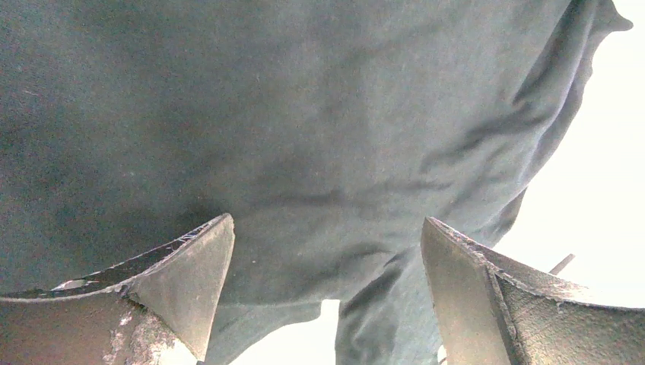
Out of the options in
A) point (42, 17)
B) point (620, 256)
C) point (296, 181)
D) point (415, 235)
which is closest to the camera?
point (42, 17)

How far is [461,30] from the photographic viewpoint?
0.20 m

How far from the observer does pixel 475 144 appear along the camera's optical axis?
0.25 meters

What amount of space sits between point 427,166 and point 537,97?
0.13 meters

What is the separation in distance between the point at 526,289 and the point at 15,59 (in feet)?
0.50

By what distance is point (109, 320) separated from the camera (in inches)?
2.51

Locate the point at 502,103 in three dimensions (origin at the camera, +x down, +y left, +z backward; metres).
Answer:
(-0.063, -0.134, -0.252)

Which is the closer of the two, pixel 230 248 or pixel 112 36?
pixel 112 36

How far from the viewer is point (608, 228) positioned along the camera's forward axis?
55.7 centimetres

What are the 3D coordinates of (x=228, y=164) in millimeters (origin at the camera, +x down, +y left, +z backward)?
(-9, 44, -143)

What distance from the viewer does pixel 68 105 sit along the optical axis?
0.349ft

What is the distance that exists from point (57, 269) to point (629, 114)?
2.041 ft

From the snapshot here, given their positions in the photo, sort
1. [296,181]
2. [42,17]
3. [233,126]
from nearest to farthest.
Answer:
[42,17]
[233,126]
[296,181]

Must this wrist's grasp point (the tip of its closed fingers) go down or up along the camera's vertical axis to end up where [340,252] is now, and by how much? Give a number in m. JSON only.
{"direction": "down", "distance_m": 0.023}

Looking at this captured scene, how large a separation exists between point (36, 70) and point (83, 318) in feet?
0.28

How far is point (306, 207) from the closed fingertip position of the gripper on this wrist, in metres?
0.03

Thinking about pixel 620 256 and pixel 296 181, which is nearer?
pixel 296 181

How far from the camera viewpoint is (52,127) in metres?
0.11

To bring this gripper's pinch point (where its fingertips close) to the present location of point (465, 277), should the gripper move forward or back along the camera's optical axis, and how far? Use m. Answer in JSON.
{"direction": "back", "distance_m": 0.049}

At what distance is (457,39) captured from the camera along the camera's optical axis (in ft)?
0.67

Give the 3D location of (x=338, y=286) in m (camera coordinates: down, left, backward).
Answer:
(0.063, -0.006, -0.206)

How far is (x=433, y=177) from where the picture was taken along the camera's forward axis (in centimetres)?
23.0

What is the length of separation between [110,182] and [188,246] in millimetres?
45

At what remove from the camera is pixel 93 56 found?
0.11 metres

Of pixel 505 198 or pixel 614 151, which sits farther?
pixel 614 151

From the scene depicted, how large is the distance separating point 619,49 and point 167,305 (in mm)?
484

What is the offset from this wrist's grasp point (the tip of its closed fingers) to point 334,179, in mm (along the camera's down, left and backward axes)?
(-21, -5, -30)
